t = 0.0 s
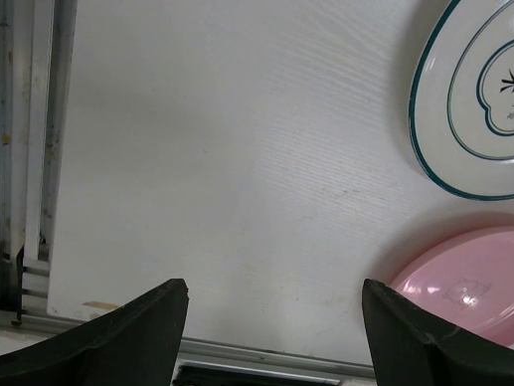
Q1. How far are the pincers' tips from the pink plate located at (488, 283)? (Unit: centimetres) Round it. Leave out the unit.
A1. 33

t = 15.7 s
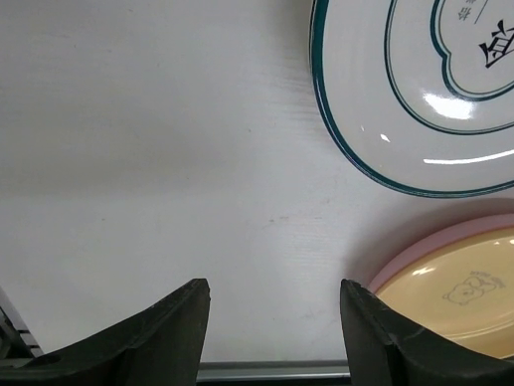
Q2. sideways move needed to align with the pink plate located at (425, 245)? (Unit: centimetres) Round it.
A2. 10 to the right

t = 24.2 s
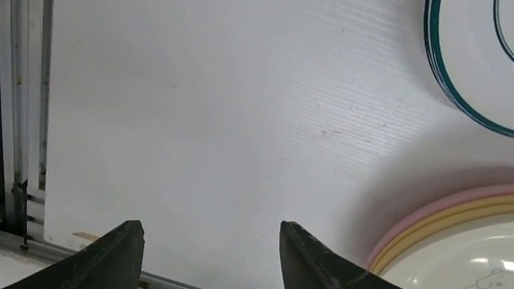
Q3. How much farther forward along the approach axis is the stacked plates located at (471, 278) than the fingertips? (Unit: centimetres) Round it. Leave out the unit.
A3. 6

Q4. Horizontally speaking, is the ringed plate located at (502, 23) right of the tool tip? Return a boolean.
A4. true

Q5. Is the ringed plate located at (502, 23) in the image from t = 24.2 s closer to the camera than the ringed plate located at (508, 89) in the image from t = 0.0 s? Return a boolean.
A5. true

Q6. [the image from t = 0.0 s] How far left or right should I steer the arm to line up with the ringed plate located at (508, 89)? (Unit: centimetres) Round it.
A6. 16 to the right

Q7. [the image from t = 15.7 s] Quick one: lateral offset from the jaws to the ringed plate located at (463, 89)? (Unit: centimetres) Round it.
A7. 10 to the right

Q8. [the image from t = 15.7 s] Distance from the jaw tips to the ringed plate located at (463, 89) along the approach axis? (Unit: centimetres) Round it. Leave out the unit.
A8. 10

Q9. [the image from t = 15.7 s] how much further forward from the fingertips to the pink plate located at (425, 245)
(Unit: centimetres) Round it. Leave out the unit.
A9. 9

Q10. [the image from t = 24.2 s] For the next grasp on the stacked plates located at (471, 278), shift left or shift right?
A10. right

